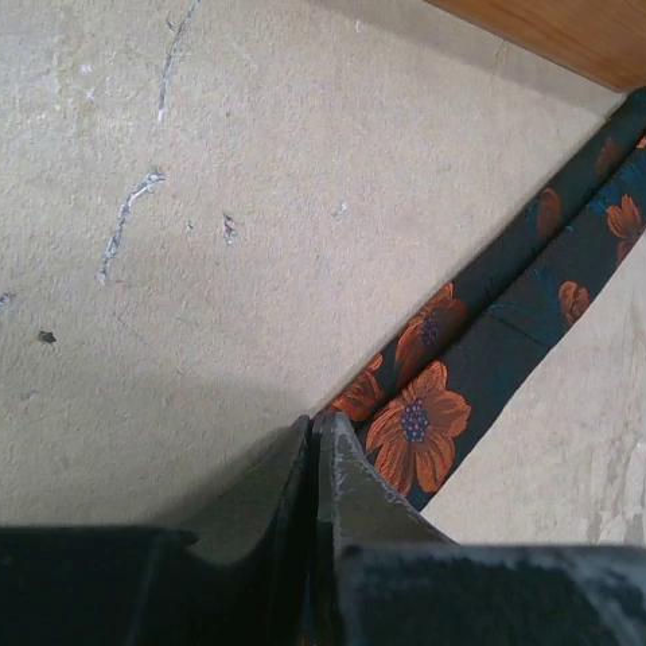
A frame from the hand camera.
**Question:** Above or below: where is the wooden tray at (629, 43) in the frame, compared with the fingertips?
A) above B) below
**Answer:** A

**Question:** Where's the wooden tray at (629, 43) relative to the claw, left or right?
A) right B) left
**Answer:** A

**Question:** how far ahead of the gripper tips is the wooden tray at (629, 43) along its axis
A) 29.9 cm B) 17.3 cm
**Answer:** B

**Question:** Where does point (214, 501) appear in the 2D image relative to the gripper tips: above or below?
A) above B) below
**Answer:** B

